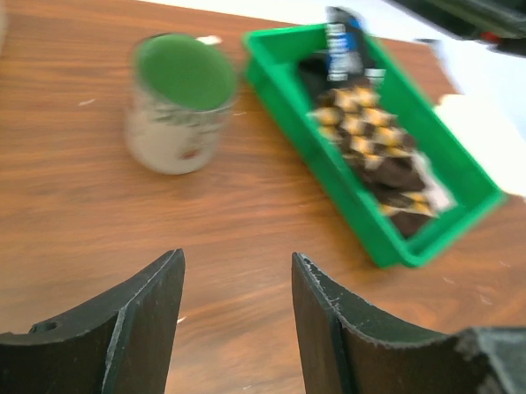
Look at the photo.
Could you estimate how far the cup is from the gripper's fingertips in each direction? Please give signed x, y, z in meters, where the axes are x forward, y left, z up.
0.233, 0.071, 0.163
